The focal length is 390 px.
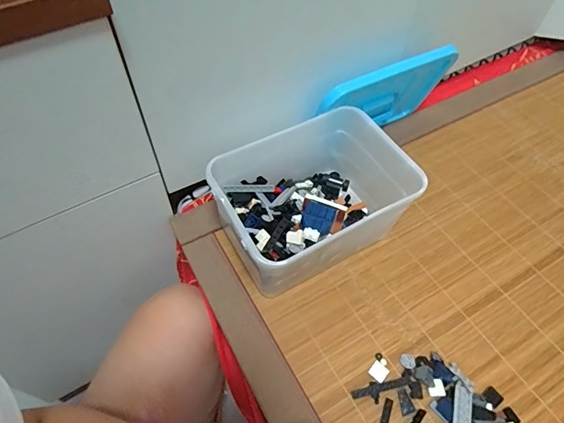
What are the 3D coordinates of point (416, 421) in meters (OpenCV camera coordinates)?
(0.135, 0.212, 0.405)

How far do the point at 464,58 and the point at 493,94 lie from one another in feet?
0.28

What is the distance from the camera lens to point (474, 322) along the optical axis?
1.548ft

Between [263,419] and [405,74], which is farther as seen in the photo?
[405,74]

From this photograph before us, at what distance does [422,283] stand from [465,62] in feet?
1.42

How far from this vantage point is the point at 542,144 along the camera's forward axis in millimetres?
646

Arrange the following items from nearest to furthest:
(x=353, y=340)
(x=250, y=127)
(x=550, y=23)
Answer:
(x=353, y=340) → (x=250, y=127) → (x=550, y=23)

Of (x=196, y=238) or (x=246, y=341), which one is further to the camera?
(x=196, y=238)

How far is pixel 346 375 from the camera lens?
42.7cm

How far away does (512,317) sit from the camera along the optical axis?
0.48 meters

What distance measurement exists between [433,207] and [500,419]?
10.50 inches

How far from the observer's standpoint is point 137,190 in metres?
0.46

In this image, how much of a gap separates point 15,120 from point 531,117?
75.5cm

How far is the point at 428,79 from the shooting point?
58.2 cm

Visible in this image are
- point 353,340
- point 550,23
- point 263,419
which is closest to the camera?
point 263,419

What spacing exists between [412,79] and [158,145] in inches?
14.33

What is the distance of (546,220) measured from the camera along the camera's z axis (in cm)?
55.9

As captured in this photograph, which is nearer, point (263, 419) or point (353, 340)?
point (263, 419)

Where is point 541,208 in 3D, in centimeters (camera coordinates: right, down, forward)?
(36.5, -0.4, 57.3)

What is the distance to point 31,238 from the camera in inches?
16.65

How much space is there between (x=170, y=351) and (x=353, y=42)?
441 millimetres

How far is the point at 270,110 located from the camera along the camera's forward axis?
1.635 feet

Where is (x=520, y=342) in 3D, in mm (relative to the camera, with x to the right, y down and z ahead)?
(269, 148, 461)
